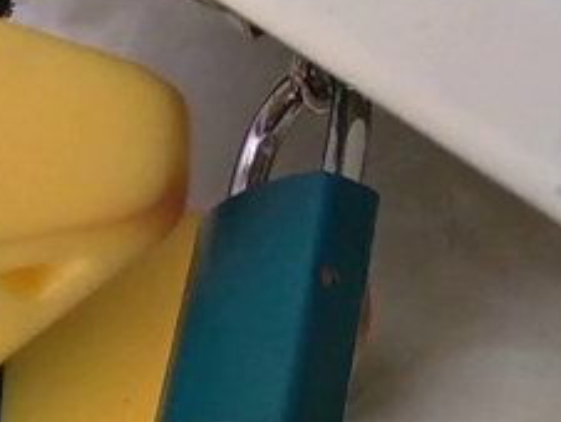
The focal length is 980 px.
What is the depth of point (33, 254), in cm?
7.8
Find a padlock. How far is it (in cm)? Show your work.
Pixel: (269, 323)
Edges: (196, 245), (366, 281)
Size in the image = √((366 - 196)² + (281 - 245)²) = 174 px
True size ≈ 1.7 cm
Depth = focal length × true size / size in the image = 980 × 1.7 / 174 = 9.6 cm
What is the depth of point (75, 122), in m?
0.081
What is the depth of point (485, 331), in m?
0.141
